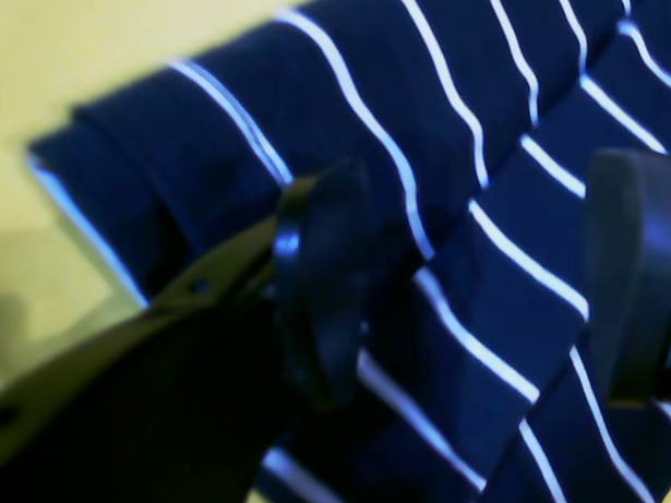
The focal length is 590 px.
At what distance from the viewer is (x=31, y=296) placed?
0.445 feet

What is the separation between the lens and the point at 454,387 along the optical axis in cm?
14.7

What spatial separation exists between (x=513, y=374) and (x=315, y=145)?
3.00 inches

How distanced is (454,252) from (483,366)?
31mm

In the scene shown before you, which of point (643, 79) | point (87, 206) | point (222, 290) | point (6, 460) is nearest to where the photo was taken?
point (6, 460)

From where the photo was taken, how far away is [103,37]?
13.9cm

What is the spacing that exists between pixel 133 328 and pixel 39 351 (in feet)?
0.214

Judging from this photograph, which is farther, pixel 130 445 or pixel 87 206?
pixel 87 206

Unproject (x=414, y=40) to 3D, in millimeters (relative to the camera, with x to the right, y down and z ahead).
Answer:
(20, -53, 148)

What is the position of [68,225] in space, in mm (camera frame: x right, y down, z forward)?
(-52, -6, 138)

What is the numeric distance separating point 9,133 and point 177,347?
3.08 inches

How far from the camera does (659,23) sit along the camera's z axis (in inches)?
7.23

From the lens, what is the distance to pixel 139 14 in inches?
5.55

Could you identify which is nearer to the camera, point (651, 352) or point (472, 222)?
point (651, 352)

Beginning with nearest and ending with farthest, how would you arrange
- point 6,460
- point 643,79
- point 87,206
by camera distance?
point 6,460 → point 87,206 → point 643,79

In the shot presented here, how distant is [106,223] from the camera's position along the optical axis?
125 millimetres

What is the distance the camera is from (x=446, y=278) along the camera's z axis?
0.153 metres

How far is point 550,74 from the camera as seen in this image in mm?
167

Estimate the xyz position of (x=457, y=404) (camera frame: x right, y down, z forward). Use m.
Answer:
(0.030, 0.038, 0.146)

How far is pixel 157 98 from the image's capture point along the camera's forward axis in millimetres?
124

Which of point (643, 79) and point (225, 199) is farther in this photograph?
point (643, 79)

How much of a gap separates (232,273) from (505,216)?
0.091 metres

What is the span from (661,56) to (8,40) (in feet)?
0.589
